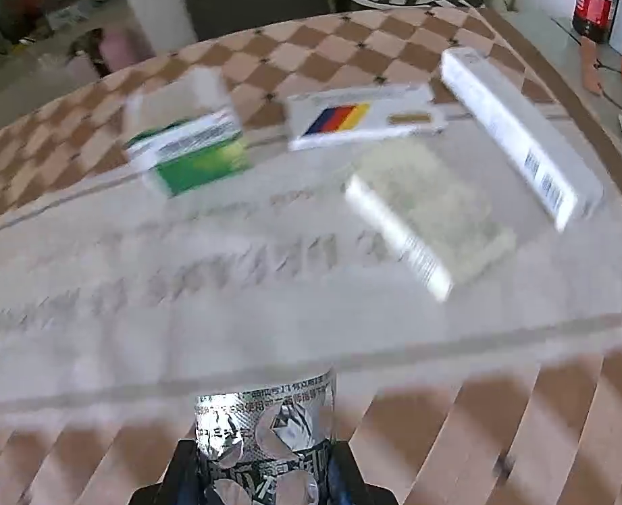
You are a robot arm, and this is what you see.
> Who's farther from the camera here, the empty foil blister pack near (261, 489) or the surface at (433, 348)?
The surface at (433, 348)
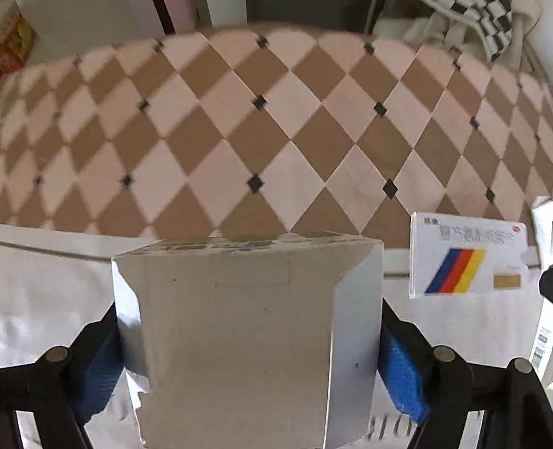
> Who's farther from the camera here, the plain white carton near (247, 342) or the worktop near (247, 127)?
The worktop
